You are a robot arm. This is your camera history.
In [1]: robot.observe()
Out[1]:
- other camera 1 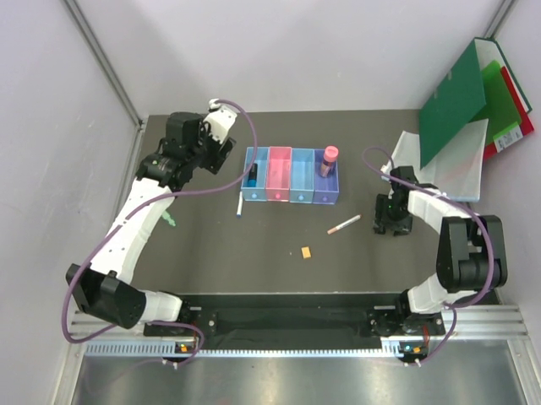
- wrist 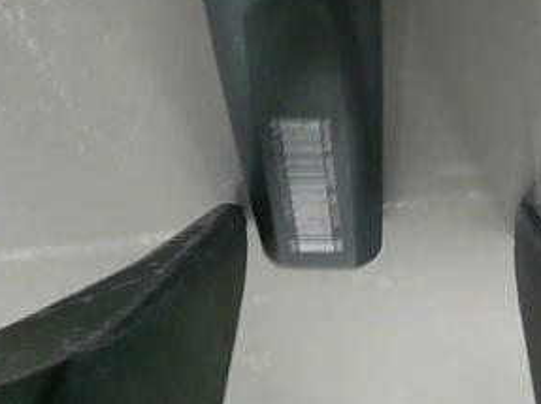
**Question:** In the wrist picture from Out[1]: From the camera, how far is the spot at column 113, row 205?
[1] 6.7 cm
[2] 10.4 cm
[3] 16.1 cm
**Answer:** 3

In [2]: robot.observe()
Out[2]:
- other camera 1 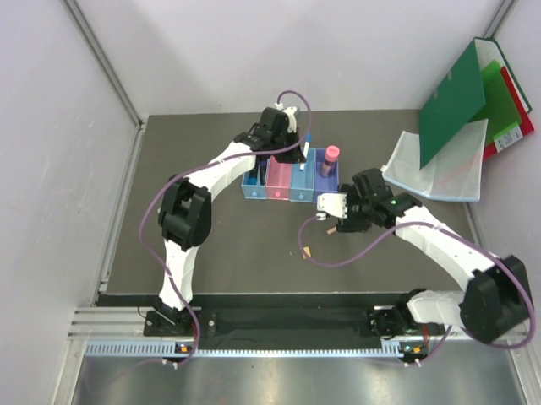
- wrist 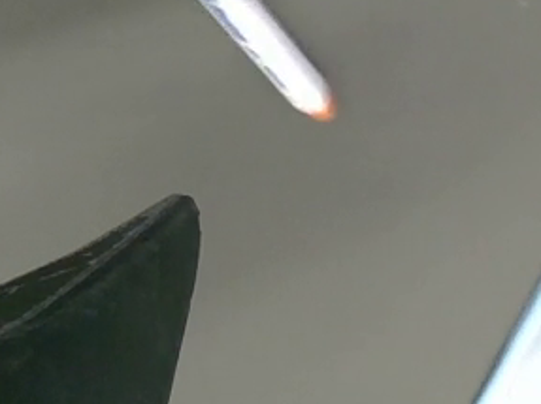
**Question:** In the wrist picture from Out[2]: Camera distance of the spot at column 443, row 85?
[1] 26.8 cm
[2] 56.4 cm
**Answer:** 1

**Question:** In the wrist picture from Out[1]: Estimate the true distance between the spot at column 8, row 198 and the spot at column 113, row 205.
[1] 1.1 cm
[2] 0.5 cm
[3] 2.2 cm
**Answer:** 3

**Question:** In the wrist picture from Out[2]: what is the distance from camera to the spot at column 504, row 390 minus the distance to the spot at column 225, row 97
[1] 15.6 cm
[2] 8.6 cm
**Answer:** 1

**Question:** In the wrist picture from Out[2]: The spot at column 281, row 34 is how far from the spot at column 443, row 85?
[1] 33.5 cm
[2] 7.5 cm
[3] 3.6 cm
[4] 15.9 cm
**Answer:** 2

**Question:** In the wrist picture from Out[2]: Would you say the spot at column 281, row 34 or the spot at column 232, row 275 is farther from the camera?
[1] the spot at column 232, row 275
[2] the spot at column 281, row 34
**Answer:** 1

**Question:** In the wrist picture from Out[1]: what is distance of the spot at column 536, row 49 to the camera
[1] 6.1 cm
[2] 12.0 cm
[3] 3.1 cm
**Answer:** 2

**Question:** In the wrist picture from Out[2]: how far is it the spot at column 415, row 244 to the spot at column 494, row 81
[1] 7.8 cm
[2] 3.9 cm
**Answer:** 1

